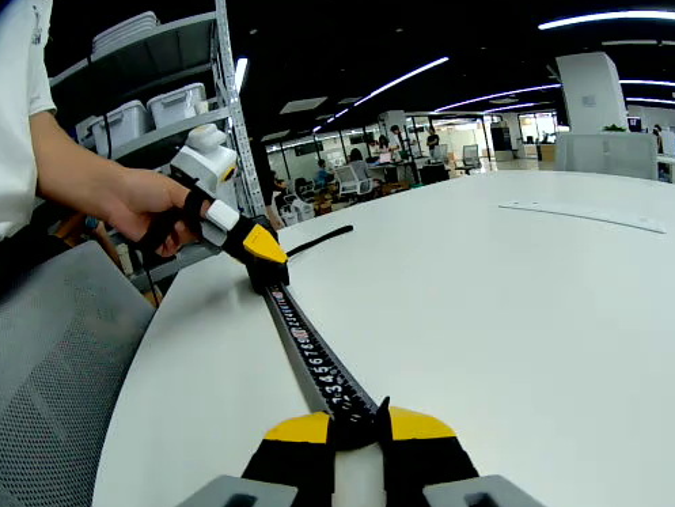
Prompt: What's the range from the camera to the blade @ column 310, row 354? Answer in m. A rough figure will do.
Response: about 0.17 meters

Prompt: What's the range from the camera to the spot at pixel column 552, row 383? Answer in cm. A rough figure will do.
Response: about 10 centimeters

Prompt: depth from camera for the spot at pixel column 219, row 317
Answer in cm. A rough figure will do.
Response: about 29 centimeters

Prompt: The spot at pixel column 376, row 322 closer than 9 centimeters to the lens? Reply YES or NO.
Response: NO

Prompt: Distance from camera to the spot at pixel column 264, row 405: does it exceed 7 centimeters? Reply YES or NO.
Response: YES

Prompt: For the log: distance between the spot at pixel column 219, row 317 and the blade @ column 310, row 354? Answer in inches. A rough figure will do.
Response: about 7 inches

